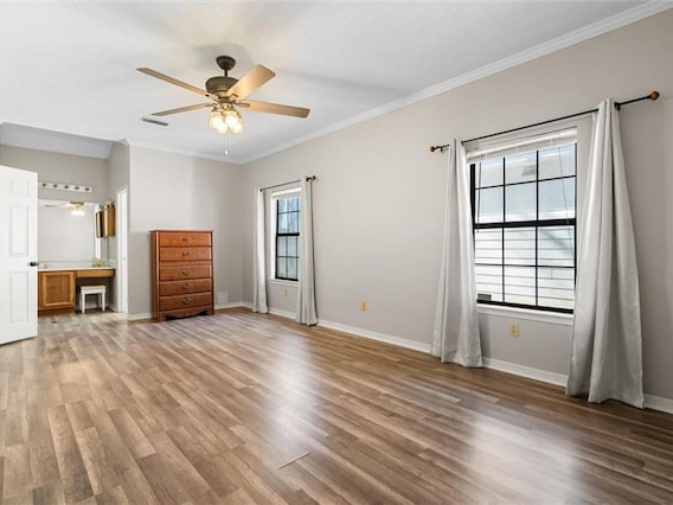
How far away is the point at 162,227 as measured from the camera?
579 cm

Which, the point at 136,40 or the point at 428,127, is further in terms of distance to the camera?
the point at 428,127

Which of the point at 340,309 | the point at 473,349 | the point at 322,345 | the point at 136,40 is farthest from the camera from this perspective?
the point at 340,309

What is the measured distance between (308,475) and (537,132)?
3.08 m

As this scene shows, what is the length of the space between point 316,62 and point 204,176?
383cm

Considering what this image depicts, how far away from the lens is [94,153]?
6.61m

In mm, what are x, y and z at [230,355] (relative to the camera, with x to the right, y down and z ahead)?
(-1117, 1076, 3715)

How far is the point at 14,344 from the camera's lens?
4080mm

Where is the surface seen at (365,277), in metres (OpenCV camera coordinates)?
(0.36, 0.32, 4.48)

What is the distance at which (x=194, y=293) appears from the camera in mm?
5724

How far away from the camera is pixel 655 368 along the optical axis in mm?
2524

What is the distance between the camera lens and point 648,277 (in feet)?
8.42

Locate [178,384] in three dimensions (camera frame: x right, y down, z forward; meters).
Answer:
(-1.31, 1.09, 2.92)

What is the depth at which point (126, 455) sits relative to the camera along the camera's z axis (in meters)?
1.90

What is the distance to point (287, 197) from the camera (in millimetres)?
5911

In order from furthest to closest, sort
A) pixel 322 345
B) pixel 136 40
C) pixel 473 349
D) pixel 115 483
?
pixel 322 345
pixel 473 349
pixel 136 40
pixel 115 483

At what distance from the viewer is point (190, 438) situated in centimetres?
210

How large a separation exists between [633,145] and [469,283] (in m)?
1.57

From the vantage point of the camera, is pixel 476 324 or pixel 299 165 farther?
pixel 299 165

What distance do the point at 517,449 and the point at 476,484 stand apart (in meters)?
0.45

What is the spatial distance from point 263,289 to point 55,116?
3675 mm

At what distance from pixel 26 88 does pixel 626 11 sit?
527 centimetres
